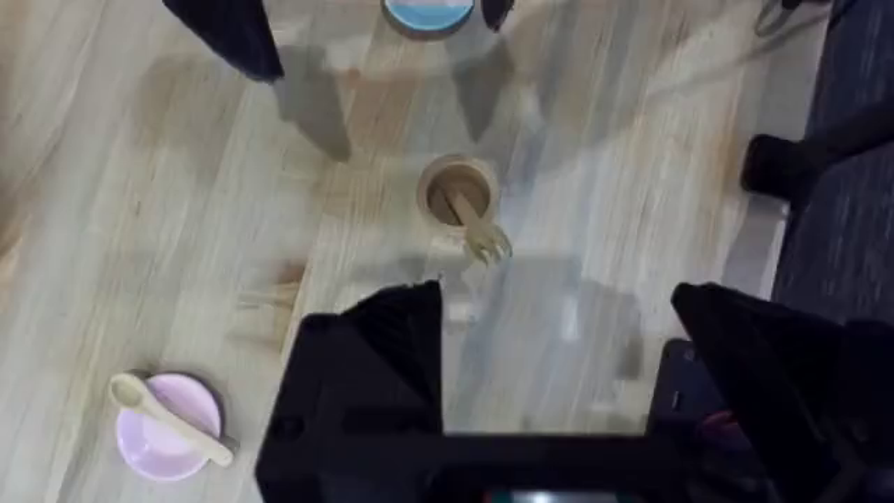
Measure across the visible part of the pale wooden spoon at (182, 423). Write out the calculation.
True size: about 10.8 cm
Endpoints: (110, 380), (233, 453)
Size in pixels = sqrt((233 - 110)^2 + (453 - 380)^2) = 143 px
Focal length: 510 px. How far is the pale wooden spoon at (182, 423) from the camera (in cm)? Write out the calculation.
Depth = focal length * true size / size in pixels = 510 * 10.8 / 143 = 38.5 cm
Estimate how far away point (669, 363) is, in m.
0.380
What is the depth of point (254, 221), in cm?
40.7
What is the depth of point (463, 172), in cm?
35.7
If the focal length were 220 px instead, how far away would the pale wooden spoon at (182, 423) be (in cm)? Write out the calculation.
Depth = focal length * true size / size in pixels = 220 * 10.8 / 143 = 16.6 cm
